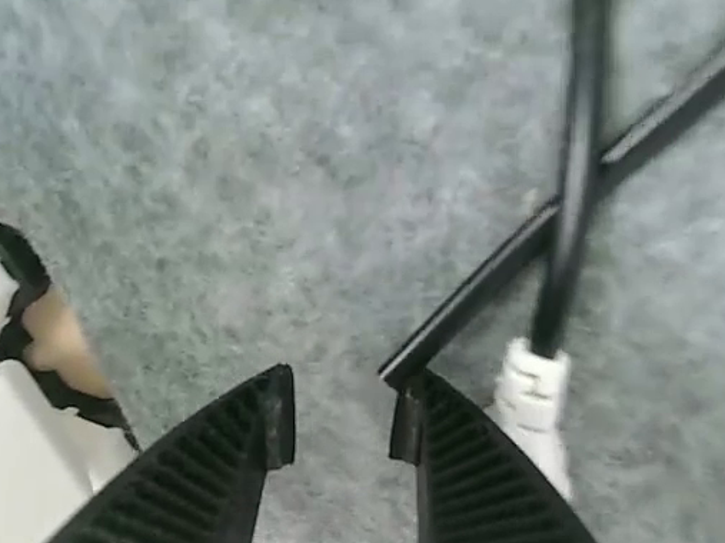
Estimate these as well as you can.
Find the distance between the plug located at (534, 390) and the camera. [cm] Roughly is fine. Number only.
11

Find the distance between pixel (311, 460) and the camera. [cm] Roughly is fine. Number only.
15

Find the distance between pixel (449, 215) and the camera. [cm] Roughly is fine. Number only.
11

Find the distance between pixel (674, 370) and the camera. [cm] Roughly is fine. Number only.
11

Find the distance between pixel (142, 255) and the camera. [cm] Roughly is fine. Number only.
14

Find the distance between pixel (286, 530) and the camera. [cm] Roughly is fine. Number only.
17

